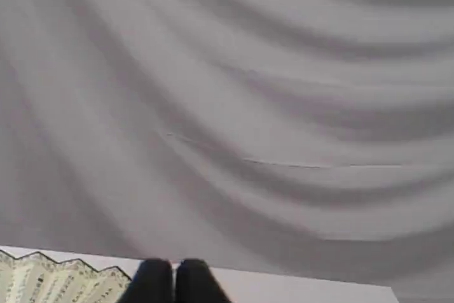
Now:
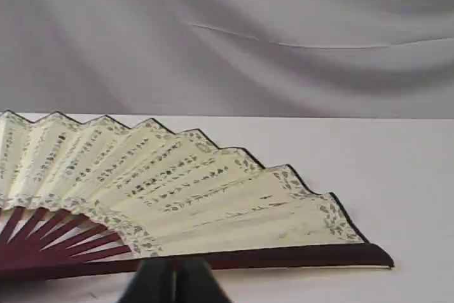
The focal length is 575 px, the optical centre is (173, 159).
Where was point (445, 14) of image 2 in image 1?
[381, 146]
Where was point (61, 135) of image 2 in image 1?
[40, 278]
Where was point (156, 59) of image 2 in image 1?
[126, 159]
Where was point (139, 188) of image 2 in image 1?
out of view
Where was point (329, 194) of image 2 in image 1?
out of view
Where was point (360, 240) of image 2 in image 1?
out of view
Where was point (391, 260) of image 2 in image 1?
out of view
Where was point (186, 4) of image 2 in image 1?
[158, 116]
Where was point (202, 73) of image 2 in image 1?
[167, 174]
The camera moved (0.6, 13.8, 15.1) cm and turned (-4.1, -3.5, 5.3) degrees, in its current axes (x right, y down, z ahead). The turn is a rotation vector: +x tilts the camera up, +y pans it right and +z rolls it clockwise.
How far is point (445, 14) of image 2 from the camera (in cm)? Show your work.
In image 1: (381, 146)
Lens distortion: small
Corrected for the turn = (381, 146) rotated by (4.1, 3.5, -5.3) degrees = (419, 82)
Parallax in y = 82 - 14 = 68 px
Pixels from centre = 82 - 159 = -77 px
Depth = (focal length * move down - pixels from centre * move ahead) / parallax = (575 * 13.8 - (-77) * 15.1) / 68 = (7935 - (-1162.7)) / 68 = 9097.7 / 68 = 133.8 cm
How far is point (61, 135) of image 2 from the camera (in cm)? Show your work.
In image 1: (40, 278)
Lens distortion: small
Corrected for the turn = (40, 278) rotated by (4.1, 3.5, -5.3) degrees = (87, 244)
Parallax in y = 244 - 135 = 109 px
Pixels from centre = 244 - 159 = 85 px
Depth = (focal length * move down - pixels from centre * move ahead) / parallax = (575 * 13.8 - 85 * 15.1) / 109 = (7935 - 1283.5) / 109 = 6651.5 / 109 = 61.0 cm
